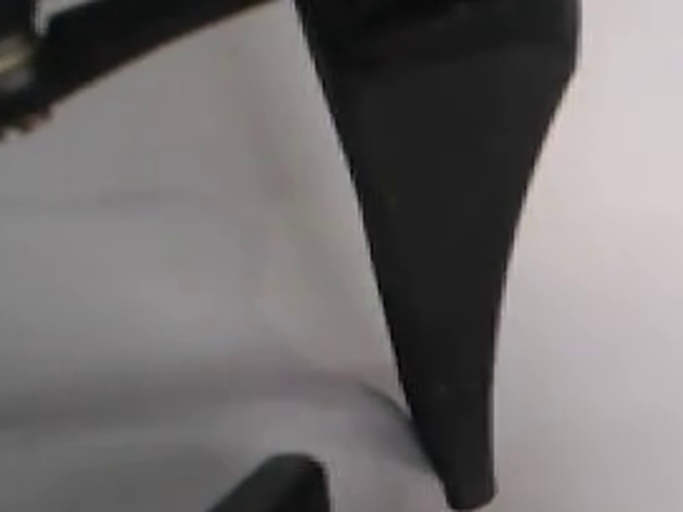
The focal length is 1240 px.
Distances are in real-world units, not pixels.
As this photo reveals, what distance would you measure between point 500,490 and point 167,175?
7.0cm

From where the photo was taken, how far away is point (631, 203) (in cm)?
19.4

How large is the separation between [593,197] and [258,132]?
0.054m

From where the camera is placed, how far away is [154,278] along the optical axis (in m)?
0.187

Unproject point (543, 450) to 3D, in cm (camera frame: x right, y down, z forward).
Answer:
(2.9, 2.8, 17.5)

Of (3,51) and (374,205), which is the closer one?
(3,51)

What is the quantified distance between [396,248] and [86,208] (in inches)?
3.20

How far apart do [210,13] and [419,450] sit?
69mm

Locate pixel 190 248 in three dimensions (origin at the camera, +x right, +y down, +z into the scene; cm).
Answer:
(-2.2, -0.1, 18.9)

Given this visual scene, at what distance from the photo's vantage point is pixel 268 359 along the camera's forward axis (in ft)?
0.593

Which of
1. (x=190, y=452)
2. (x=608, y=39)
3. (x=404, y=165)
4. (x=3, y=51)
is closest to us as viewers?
(x=3, y=51)

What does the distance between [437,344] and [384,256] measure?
1.3 centimetres

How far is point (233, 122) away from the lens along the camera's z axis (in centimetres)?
19.9

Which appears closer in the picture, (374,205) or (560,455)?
(374,205)

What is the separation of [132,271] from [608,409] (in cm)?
7.2

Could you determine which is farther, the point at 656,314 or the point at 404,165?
the point at 656,314

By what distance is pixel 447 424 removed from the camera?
0.465ft

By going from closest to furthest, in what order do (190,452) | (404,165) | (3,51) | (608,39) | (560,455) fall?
(3,51), (404,165), (190,452), (560,455), (608,39)

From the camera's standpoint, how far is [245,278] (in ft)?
0.613

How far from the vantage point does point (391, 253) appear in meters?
0.124

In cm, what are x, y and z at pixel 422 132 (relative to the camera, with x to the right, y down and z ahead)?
(0.7, -1.1, 11.3)

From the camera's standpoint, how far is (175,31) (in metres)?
0.099

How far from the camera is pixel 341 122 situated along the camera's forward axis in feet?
0.376
